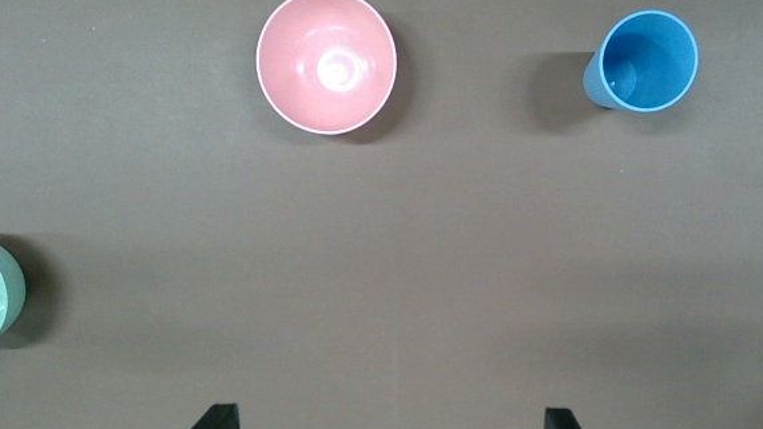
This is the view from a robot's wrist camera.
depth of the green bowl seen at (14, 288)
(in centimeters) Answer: Around 54.6 centimeters.
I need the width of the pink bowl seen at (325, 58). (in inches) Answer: About 5.3 inches, judging by the image.
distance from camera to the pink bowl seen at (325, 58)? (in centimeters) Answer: The pink bowl seen at (325, 58) sits about 53.6 centimeters away.
